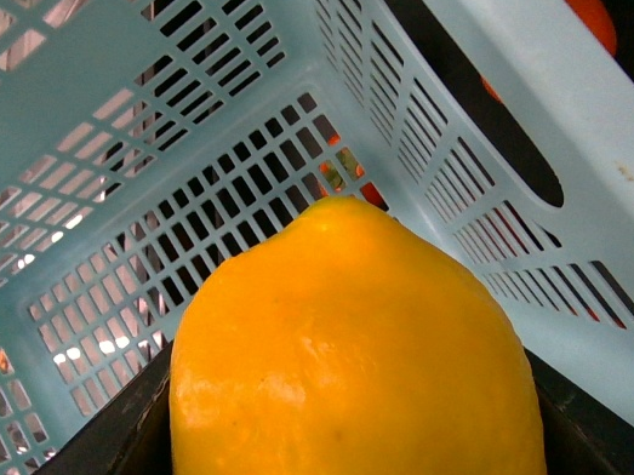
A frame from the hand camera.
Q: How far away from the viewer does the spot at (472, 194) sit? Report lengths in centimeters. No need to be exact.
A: It's roughly 20 centimeters from the lens.
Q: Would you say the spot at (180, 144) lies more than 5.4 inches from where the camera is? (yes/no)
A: yes
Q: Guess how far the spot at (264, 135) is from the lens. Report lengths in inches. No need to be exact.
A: 13 inches or so.
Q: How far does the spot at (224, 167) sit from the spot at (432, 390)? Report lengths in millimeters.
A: Looks like 289 millimeters.
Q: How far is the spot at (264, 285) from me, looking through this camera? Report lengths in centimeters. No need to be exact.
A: About 7 centimeters.
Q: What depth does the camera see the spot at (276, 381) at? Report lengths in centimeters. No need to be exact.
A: It's roughly 6 centimeters from the lens.
